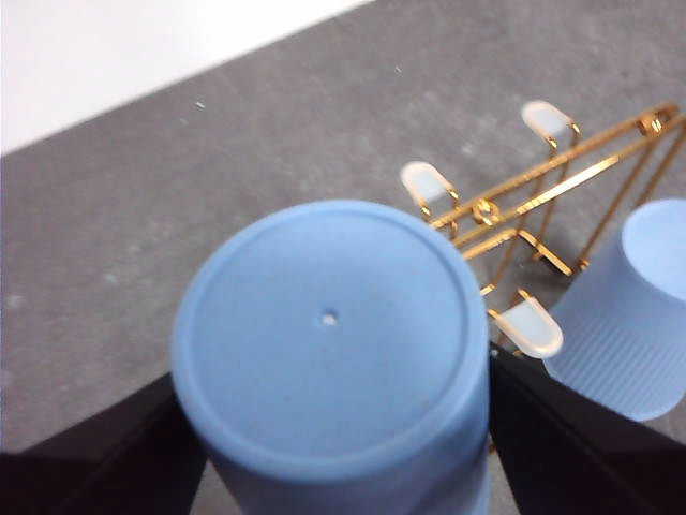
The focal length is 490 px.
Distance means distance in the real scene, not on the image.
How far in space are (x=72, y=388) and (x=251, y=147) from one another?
27.1 centimetres

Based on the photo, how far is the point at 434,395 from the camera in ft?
0.265

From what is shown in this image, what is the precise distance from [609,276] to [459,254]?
16.8 cm

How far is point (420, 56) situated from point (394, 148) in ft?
0.484

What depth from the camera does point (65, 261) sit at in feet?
1.453

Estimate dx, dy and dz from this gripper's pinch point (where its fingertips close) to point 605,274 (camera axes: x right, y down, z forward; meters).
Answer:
(0.122, -0.019, 0.102)

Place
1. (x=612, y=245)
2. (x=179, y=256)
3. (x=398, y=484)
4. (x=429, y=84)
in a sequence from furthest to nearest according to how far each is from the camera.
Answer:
(x=429, y=84) > (x=179, y=256) > (x=612, y=245) > (x=398, y=484)

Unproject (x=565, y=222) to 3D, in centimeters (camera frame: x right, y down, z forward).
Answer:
(18.0, -3.0, 41.0)

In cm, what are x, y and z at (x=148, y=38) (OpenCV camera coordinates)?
(-21.2, -23.0, 51.2)

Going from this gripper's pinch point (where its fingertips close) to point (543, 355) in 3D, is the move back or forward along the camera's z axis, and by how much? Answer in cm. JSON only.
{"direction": "forward", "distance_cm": 7.1}

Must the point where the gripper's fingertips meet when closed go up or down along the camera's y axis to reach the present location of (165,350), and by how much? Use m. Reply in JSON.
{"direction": "down", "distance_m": 0.045}

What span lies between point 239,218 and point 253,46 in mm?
252

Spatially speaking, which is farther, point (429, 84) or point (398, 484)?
point (429, 84)

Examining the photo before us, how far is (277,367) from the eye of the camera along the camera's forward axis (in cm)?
8.6

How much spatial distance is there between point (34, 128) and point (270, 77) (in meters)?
0.257

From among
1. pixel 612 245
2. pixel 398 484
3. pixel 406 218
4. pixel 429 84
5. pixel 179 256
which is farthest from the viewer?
pixel 429 84

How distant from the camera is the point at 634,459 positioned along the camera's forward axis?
0.071 m

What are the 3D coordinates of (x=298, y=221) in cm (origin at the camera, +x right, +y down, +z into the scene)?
(-1.1, -0.8, 10.5)

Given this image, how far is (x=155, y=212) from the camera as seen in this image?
46.4 cm

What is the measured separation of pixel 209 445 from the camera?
0.267ft

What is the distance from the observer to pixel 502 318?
215mm

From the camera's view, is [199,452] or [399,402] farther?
[199,452]

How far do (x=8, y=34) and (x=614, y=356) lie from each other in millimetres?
553

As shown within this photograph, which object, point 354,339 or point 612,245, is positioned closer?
point 354,339

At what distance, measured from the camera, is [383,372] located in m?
0.084

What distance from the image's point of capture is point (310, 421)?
0.262ft

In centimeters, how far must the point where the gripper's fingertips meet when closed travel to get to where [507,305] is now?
26.8
